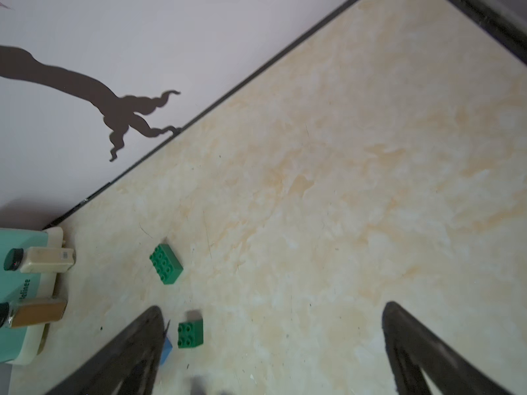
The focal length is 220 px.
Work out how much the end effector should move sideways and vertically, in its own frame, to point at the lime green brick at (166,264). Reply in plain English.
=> Move 18.7 cm left and 18.9 cm down.
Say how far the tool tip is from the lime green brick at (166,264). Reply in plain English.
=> Close to 35.0 cm.
